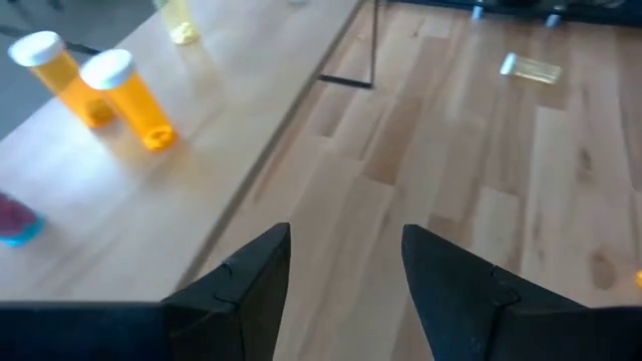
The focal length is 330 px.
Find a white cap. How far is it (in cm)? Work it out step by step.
Position in the image: (107, 69)
Edges: (85, 82), (132, 58)
Size in pixels = √((132 − 85)² + (82 − 58)²) = 53 px
True size ≈ 2.7 cm
Distance from the camera = focal length × true size / size in pixels = 330 × 2.7 / 53 = 16.8 cm
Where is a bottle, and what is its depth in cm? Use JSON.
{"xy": [38, 53], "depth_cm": 19.0}
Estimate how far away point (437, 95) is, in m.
0.42
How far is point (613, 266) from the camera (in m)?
0.28
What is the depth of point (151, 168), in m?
0.21
